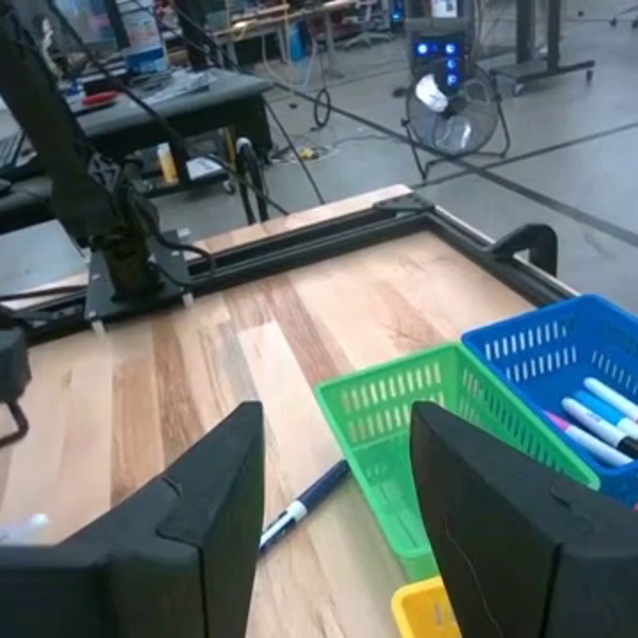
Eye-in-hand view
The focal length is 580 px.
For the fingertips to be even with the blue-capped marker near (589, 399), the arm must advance 0.27 meters.
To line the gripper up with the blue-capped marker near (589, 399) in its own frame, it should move 0.21 meters to the right and 0.14 meters down.
